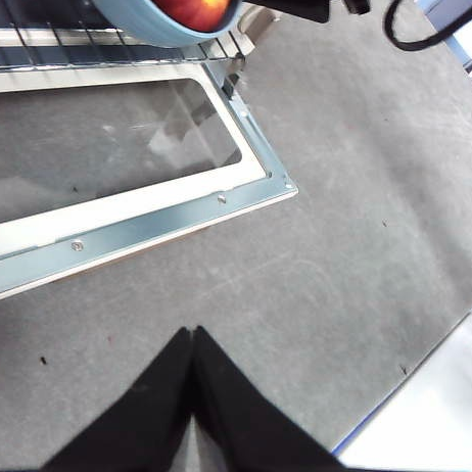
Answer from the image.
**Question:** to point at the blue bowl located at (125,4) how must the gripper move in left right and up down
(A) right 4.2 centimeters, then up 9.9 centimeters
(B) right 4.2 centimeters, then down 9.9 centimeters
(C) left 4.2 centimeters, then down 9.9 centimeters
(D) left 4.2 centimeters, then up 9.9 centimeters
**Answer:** D

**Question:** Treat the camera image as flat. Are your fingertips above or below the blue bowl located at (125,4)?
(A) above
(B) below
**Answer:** B

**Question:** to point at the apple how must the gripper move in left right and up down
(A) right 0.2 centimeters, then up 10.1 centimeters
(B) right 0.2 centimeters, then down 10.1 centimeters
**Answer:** A

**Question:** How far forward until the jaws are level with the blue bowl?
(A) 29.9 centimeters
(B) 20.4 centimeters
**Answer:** B

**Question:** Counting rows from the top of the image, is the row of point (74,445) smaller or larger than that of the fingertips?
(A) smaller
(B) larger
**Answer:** B

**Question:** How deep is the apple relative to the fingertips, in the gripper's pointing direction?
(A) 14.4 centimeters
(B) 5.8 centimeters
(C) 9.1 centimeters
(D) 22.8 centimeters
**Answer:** D

